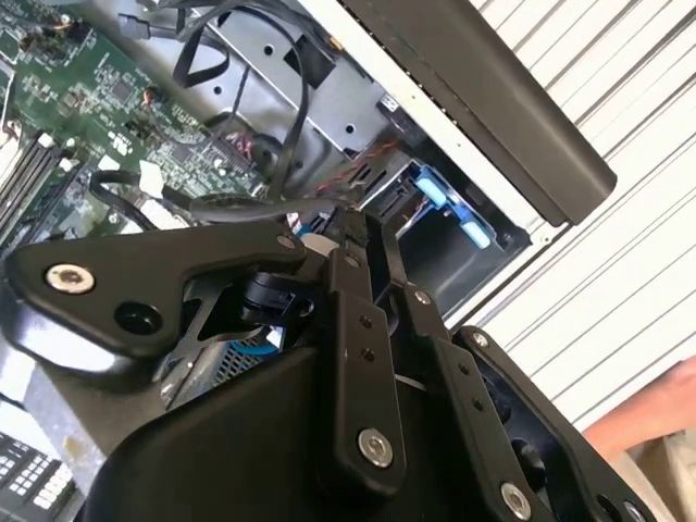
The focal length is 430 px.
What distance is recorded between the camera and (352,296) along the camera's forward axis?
0.098 metres

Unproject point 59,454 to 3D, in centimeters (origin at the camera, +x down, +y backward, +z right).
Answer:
(2.9, -6.3, -4.3)

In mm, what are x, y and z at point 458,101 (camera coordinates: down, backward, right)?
(-66, -177, 46)

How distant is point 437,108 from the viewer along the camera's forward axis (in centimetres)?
17.9

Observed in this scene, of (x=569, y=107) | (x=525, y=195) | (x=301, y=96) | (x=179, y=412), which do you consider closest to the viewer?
(x=179, y=412)

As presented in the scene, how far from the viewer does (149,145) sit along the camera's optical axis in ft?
1.067

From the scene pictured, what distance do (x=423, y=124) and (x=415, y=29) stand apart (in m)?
0.036

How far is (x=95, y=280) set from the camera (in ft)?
0.228

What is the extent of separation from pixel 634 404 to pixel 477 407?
0.581m

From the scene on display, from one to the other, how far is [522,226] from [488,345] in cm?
9.7

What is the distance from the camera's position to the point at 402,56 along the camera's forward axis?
171 millimetres

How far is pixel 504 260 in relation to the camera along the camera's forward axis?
214mm

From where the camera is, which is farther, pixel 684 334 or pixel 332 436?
pixel 684 334

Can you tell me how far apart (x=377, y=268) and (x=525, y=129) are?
0.317 feet

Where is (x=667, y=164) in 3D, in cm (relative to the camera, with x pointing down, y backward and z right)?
(-8.0, -35.7, 26.8)

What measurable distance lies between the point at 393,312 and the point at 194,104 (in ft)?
0.905

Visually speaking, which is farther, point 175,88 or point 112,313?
point 175,88

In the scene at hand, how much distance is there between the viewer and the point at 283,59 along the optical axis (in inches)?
9.23

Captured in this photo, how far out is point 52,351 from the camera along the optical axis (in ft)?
0.205

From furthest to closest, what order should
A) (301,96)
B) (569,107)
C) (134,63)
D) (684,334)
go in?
(684,334)
(569,107)
(134,63)
(301,96)

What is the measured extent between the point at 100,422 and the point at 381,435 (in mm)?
41

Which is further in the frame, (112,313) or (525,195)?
(525,195)

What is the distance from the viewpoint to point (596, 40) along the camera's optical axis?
1.049 feet
